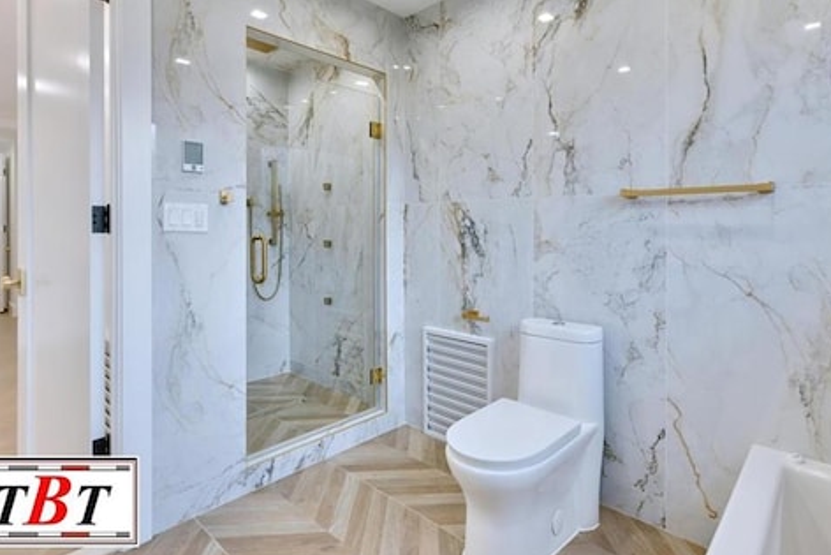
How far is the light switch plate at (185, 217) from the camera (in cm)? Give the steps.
Edges: (162, 217), (208, 218)
True size: about 19.0 cm
Size in pixels = sqrt((208 - 162)^2 + (218 - 217)^2) = 46 px
Focal length: about 470 px
Distance from the camera = focal length * true size / size in pixels = 470 * 19.0 / 46 = 194.1 cm
